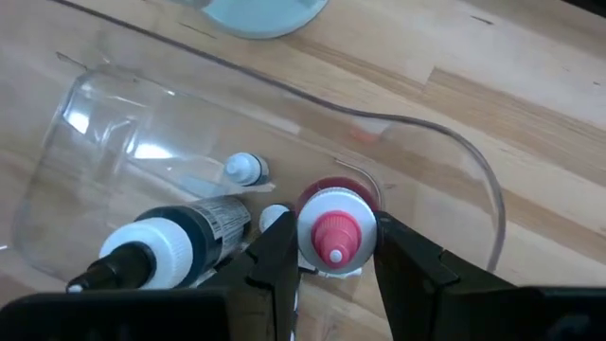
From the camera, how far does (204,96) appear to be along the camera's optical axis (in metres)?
0.20

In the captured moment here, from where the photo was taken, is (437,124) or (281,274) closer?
(281,274)

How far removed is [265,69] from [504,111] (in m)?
0.15

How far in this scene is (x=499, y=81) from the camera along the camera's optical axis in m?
0.19

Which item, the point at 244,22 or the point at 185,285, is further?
the point at 244,22

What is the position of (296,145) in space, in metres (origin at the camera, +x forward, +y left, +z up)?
(0.199, 0.008, 0.017)

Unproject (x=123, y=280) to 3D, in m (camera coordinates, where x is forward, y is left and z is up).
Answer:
(0.090, 0.055, -0.032)

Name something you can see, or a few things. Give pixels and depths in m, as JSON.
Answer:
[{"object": "white cap", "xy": [167, 243], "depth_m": 0.106}]

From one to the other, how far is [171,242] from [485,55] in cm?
20.6

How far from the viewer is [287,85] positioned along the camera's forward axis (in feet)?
0.66

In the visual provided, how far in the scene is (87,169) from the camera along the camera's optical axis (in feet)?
0.68

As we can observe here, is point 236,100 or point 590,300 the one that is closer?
point 590,300

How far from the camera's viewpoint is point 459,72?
194mm

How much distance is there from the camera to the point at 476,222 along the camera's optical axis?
7.58 inches

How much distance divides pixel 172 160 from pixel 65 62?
0.339ft

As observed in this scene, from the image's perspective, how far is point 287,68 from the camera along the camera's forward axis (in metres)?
0.20

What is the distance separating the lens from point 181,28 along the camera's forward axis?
206 mm

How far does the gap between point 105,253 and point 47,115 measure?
0.17 m
